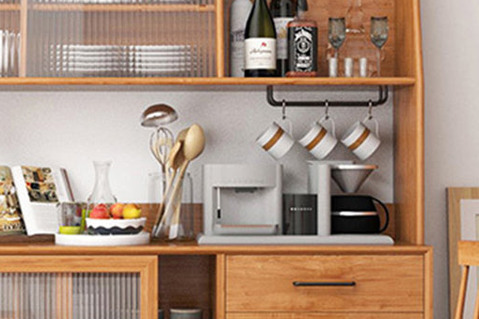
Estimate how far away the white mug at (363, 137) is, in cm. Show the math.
Edges: (376, 123), (350, 152)
Actual size: about 13.8 cm
Size in pixels = sqrt((376 - 350)^2 + (152 - 123)^2) = 39 px
Focal length: about 1020 px
Depth = focal length * actual size / size in pixels = 1020 * 13.8 / 39 = 360.9 cm
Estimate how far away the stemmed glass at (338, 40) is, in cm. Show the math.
Edges: (338, 17), (338, 63)
Actual size: about 16.4 cm
Size in pixels = 63 - 17 = 46 px
Depth = focal length * actual size / size in pixels = 1020 * 16.4 / 46 = 363.7 cm
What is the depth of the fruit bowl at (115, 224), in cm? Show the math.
Edges: (86, 227), (145, 225)
Actual size: about 20.1 cm
Size in pixels = sqrt((145 - 86)^2 + (227 - 225)^2) = 59 px
Depth = focal length * actual size / size in pixels = 1020 * 20.1 / 59 = 347.5 cm
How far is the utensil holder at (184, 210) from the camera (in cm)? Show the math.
Edges: (188, 171), (187, 239)
Actual size: about 25.1 cm
Size in pixels = sqrt((188 - 187)^2 + (239 - 171)^2) = 68 px
Depth = focal length * actual size / size in pixels = 1020 * 25.1 / 68 = 376.5 cm
